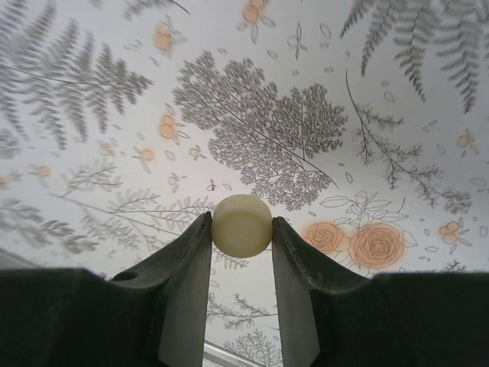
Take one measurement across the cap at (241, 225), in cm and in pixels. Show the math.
True size ≈ 3.0 cm
Opposite edges: (241, 194), (241, 258)
Size in pixels = 258 − 194 = 64 px
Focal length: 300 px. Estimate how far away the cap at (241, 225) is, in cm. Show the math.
Distance from the camera = focal length × true size ÷ size in pixels = 300 × 3.0 ÷ 64 = 14.1 cm
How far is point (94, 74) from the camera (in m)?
0.212
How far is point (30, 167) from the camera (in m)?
0.238
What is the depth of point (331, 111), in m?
0.203
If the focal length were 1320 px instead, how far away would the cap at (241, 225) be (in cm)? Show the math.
Distance from the camera = focal length × true size ÷ size in pixels = 1320 × 3.0 ÷ 64 = 61.9 cm
